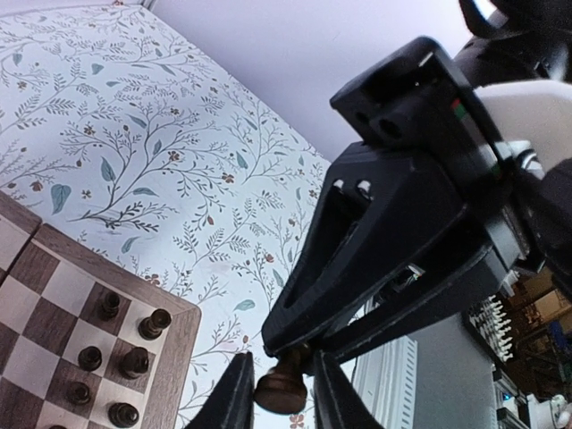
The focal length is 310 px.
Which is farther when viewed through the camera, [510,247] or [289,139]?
[289,139]

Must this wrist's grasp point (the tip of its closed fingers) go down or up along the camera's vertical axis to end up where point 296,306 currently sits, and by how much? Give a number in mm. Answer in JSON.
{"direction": "up", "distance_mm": 21}

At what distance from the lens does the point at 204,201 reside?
1.096ft

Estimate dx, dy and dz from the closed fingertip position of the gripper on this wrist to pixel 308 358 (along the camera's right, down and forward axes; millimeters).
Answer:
(9, 0, 5)

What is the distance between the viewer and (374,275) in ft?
0.27

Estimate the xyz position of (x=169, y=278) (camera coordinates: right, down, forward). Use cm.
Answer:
(-10.1, 6.0, 25.4)

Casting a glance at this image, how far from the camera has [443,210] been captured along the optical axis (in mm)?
75

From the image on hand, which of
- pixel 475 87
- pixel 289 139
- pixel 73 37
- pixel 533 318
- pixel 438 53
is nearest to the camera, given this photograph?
pixel 438 53

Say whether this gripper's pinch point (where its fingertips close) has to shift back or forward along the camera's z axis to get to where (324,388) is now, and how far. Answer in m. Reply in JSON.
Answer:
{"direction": "back", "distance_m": 0.020}

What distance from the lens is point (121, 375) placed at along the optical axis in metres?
0.16

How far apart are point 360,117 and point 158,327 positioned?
16.7 centimetres

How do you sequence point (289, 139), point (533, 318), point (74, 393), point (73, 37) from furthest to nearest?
1. point (533, 318)
2. point (289, 139)
3. point (73, 37)
4. point (74, 393)

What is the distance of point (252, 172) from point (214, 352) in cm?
25.6

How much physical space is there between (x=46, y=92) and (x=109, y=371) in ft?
1.02

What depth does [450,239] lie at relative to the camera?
8.8 cm

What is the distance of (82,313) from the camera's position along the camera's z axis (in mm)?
166

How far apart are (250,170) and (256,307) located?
0.20 meters

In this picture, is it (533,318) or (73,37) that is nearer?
(73,37)

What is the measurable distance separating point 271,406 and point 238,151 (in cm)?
38.3

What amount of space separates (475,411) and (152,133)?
73.4 cm

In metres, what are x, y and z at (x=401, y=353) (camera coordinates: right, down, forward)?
(0.173, 0.209, 0.390)

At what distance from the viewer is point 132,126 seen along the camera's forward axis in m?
0.33

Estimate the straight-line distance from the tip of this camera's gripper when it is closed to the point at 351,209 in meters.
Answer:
0.06

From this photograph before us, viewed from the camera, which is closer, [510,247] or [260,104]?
[510,247]

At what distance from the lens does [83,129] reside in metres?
0.28

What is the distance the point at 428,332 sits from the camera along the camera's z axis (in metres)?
0.47

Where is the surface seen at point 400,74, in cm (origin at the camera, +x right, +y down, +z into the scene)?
(3.3, -3.8, 7.6)
